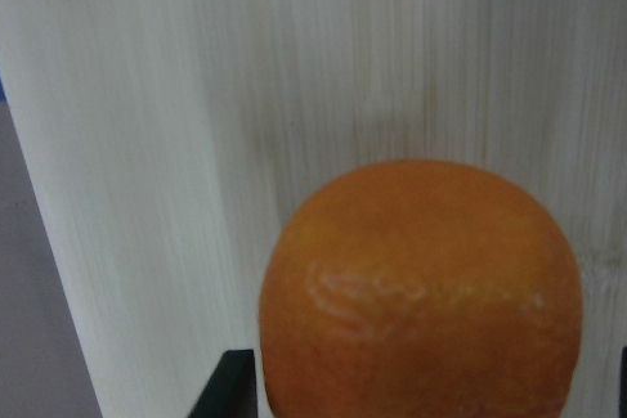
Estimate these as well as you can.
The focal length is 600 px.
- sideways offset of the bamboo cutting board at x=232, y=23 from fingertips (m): 0.05 to the left
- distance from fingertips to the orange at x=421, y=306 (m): 0.06
